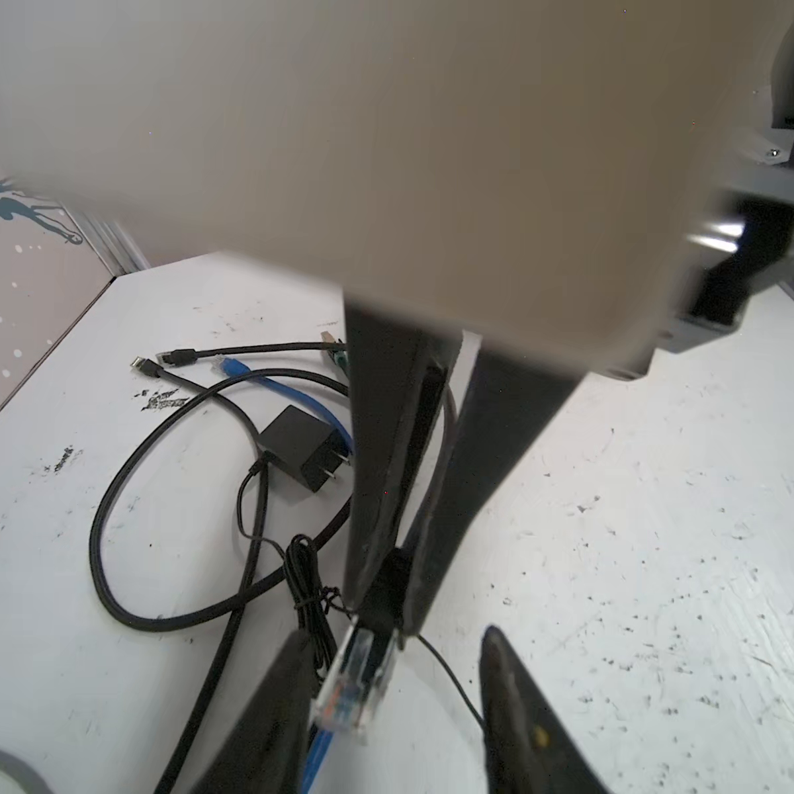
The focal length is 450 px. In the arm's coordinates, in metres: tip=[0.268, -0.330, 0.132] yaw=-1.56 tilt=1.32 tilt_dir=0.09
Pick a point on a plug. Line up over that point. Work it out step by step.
Plug: at (352, 680)
Going straight down, the gripper lands at: (396, 659)
Gap right in the picture ≈ -0.009 m
Gap up in the picture ≈ -0.003 m
Picture right, in the arm's axes = (cos(yaw), sin(yaw)) = (cos(-1.56), sin(-1.56)) = (0.011, -1.000)
Picture up, in the arm's axes = (-sin(yaw), cos(yaw)) = (1.000, 0.011)
Move = gap right × picture right + gap up × picture up = -0.009 × (0.011, -1.000) + (-0.003) × (1.000, 0.011) = (-0.003, 0.009) m
Goal = tip + move = (0.268, -0.330) + (-0.003, 0.009) = (0.265, -0.321) m
Distance to move = √((-0.003)² + 0.009²) = 0.009 m
Already lined up (within 0.02 m)? 0.009 < 0.02, so yes
